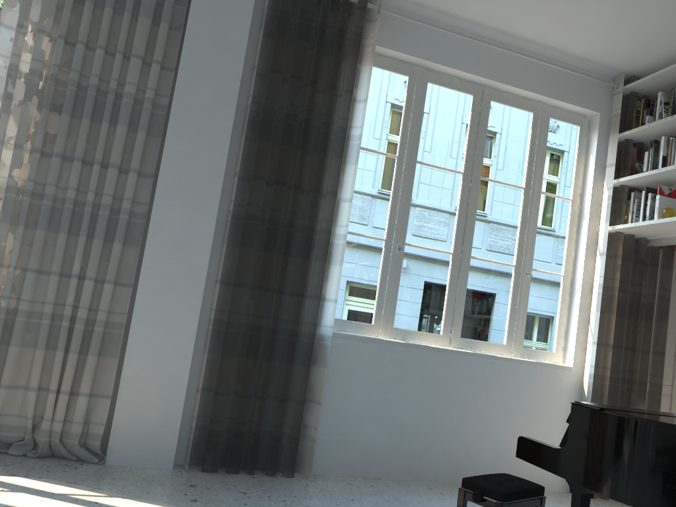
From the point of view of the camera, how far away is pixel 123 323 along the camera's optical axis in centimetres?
337

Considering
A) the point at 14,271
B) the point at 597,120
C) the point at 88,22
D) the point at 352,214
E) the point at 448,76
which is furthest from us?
the point at 597,120

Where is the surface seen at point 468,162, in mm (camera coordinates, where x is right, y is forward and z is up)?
(969, 4349, 734)

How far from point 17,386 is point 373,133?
2734 millimetres

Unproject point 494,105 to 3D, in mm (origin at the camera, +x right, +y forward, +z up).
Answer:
(1193, 4453, 1179)

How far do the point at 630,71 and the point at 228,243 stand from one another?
3361 mm

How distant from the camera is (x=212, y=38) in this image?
360 centimetres

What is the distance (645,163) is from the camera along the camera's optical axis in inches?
173

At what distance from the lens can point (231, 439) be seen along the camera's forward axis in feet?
11.5

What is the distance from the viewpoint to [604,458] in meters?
2.09

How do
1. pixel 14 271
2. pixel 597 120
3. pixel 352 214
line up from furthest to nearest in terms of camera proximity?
1. pixel 597 120
2. pixel 352 214
3. pixel 14 271

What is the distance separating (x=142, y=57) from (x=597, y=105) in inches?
134

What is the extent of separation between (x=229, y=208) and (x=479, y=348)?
208 cm

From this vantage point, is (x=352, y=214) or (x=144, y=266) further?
(x=352, y=214)

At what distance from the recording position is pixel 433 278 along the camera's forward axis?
4220 mm

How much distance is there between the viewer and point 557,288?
14.9 feet

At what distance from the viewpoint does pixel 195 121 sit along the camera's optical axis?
355cm

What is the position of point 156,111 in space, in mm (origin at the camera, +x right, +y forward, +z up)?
(-1108, 3566, 912)

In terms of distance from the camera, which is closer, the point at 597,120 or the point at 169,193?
the point at 169,193

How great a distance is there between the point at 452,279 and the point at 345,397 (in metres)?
1.16

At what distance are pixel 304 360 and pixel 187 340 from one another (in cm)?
72

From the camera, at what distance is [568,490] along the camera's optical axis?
4.34 meters

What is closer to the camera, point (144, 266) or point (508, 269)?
point (144, 266)
